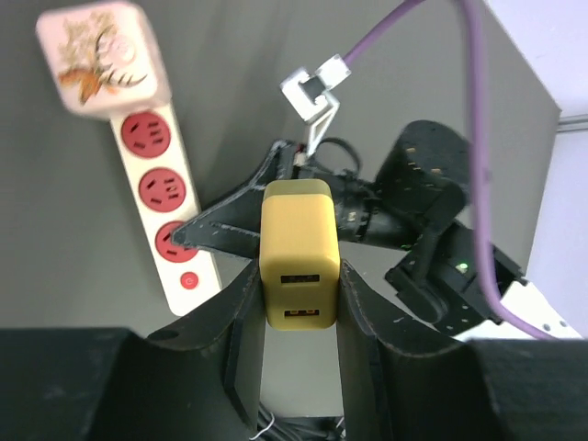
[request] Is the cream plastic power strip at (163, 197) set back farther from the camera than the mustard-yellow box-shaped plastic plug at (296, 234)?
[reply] yep
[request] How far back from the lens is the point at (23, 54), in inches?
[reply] 10.4 inches.
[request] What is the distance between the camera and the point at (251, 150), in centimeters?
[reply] Estimated at 37.8 centimeters.
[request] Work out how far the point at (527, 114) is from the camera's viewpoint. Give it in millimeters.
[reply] 751 millimeters from the camera.
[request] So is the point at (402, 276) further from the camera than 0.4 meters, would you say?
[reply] nope
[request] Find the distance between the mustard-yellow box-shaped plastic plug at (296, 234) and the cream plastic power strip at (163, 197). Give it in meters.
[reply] About 0.210 meters.
